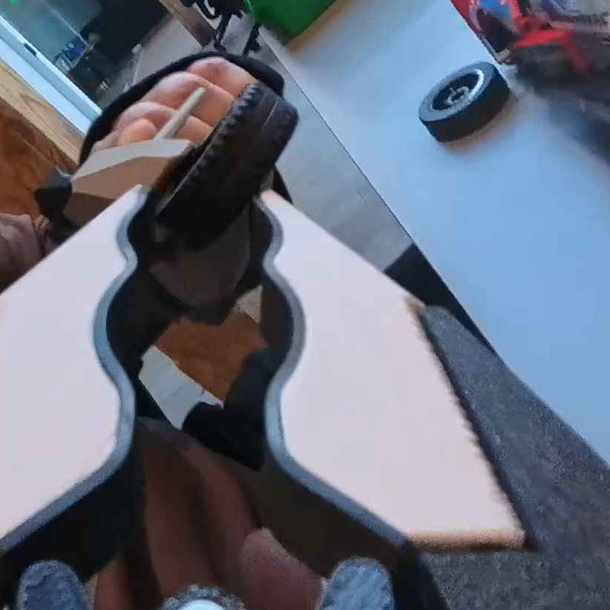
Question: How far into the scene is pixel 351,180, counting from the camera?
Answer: Approximately 1.850 metres

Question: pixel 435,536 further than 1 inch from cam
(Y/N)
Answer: Y

